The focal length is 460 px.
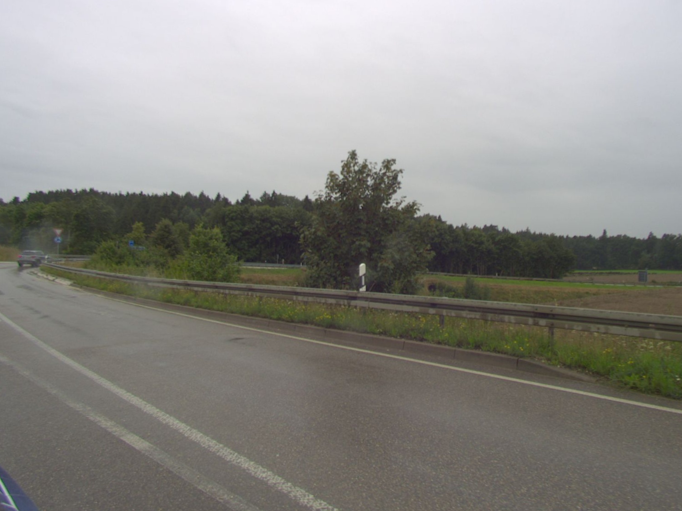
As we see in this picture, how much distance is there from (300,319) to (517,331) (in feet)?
23.2

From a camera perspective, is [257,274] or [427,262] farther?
[257,274]

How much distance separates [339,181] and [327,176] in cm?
70

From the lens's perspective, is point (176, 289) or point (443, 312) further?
point (176, 289)

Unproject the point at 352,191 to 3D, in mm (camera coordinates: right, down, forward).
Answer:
(376, -1951, 14317)

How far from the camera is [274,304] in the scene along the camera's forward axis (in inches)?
464

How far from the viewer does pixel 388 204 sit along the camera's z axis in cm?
1675

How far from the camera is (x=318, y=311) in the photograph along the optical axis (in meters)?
10.2

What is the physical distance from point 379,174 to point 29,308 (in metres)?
11.8

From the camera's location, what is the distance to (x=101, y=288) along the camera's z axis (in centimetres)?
2134

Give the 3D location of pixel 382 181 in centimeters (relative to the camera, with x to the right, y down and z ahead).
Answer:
(139, -243, 1520)

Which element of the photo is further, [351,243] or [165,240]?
[165,240]

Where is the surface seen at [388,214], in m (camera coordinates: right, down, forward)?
(1.54, -1.29, 14.68)

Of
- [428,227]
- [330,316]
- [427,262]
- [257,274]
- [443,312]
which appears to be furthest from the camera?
[257,274]

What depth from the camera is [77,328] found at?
10037 mm

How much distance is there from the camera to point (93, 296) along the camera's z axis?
19526mm

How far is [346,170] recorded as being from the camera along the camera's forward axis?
1430cm

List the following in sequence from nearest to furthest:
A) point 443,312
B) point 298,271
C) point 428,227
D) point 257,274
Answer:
point 443,312, point 428,227, point 257,274, point 298,271

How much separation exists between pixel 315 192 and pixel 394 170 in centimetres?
290

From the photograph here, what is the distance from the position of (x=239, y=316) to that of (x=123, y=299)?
8.80 metres

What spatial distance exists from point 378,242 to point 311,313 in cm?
636

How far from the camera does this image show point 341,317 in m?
9.66

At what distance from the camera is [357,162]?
49.4ft
